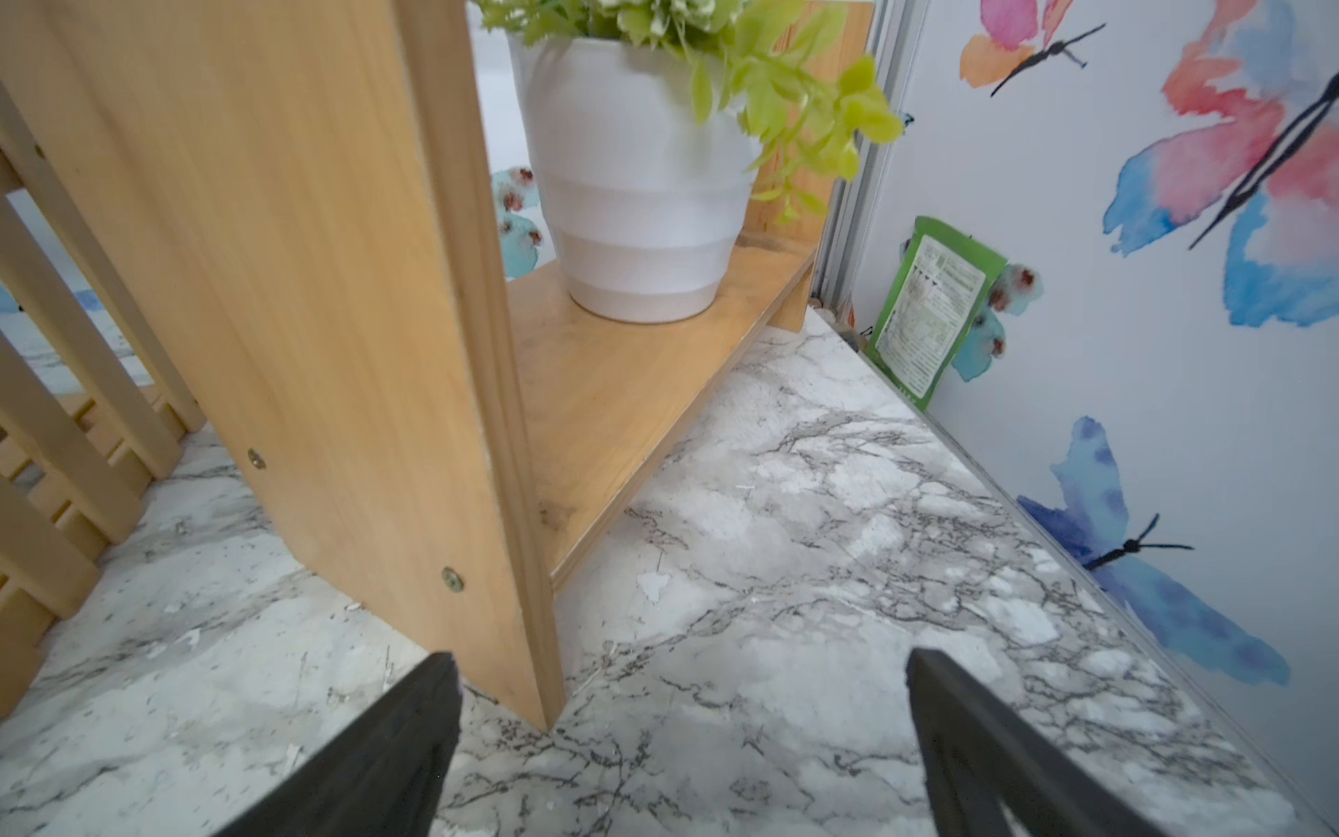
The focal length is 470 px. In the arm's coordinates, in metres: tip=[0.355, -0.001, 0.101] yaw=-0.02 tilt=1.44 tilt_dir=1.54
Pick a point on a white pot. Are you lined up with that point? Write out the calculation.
White pot: at (628, 197)
Going straight down, the gripper lands: below the image
Gap right in the image ~ -0.024 m
Gap up in the image ~ 0.170 m
Image right, in the arm's axes = (cos(yaw), sin(yaw)) = (cos(-0.02), sin(-0.02)) = (1.000, -0.020)
Image up, in the arm's axes = (-sin(yaw), cos(yaw)) = (0.020, 1.000)
Move = gap right * image right + gap up * image up = -0.024 * (1.000, -0.020) + 0.170 * (0.020, 1.000) = (-0.021, 0.170) m
New position = tip + move = (0.355, -0.001) + (-0.021, 0.170) = (0.334, 0.169) m
Distance to move = sqrt((-0.021)**2 + 0.170**2) = 0.171 m
Lined up (within 0.02 m)? 0.171 >= 0.02, so no
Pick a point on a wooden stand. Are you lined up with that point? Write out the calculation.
Wooden stand: at (289, 289)
Going straight down, the gripper lands: below the image
Gap right in the image ~ -0.089 m
Gap up in the image ~ 0.049 m
Image right, in the arm's axes = (cos(yaw), sin(yaw)) = (cos(-0.02), sin(-0.02)) = (1.000, -0.020)
Image up, in the arm's axes = (-sin(yaw), cos(yaw)) = (0.020, 1.000)
Move = gap right * image right + gap up * image up = -0.089 * (1.000, -0.020) + 0.049 * (0.020, 1.000) = (-0.088, 0.051) m
New position = tip + move = (0.355, -0.001) + (-0.088, 0.051) = (0.267, 0.050) m
Distance to move = sqrt((-0.088)**2 + 0.051**2) = 0.102 m
Lined up (within 0.02 m)? 0.102 >= 0.02, so no
